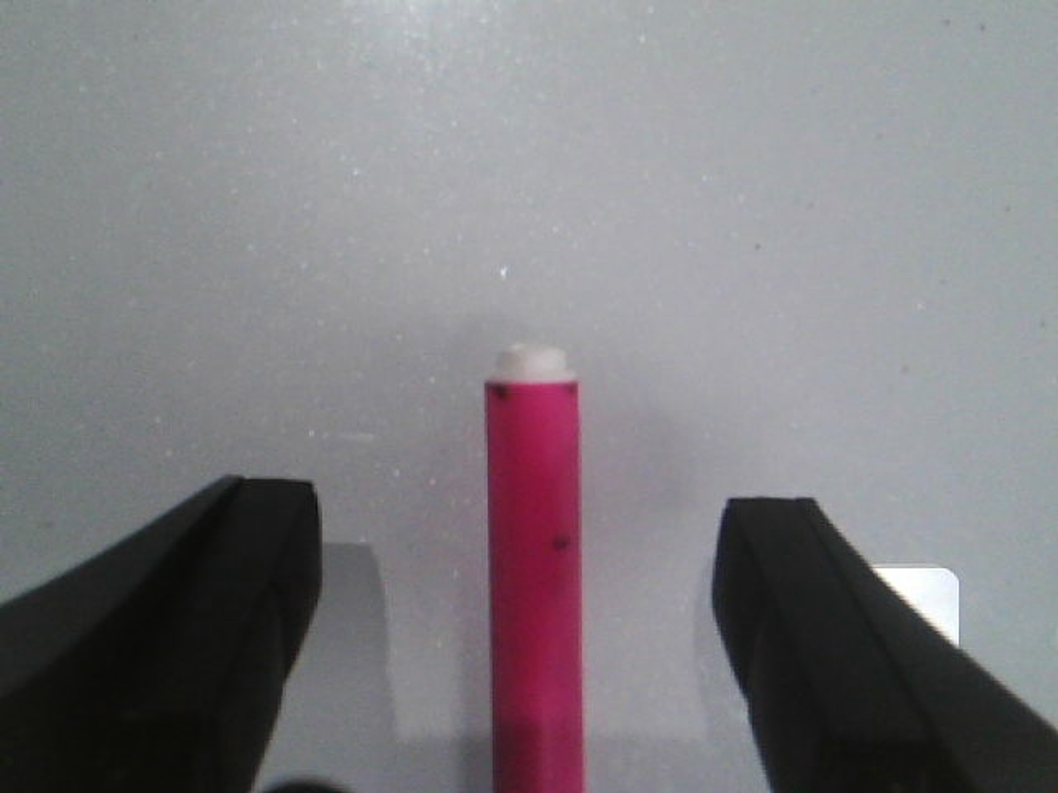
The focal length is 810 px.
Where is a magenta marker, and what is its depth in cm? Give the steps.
Position in the image: (531, 397)
Endpoints: (489, 570), (578, 568)
Size in pixels = √((578 - 489)² + (570 - 568)²) = 89 px
True size ≈ 1.5 cm
Depth = focal length × true size / size in pixels = 810 × 1.5 / 89 = 13.7 cm
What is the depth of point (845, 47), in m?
0.15
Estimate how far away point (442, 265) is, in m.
0.15
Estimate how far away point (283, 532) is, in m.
0.10
